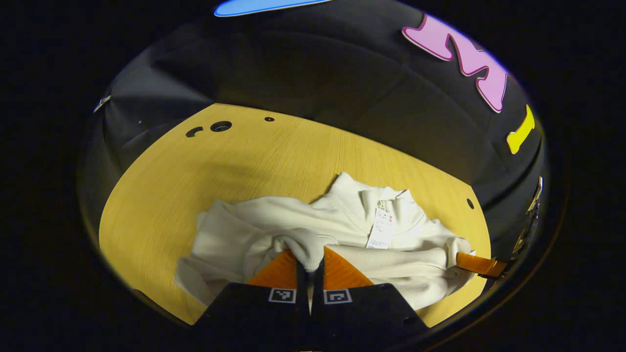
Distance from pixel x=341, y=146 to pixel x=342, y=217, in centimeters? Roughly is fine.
Looks like 21 cm.
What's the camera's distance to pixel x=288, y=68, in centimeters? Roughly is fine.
Approximately 23 cm.
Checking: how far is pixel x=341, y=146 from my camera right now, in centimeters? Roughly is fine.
Estimated at 35 cm.
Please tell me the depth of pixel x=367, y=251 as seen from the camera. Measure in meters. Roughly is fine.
0.15 m.
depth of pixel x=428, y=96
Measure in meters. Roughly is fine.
Around 0.21 m.
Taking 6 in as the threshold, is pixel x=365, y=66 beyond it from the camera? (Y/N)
Y.
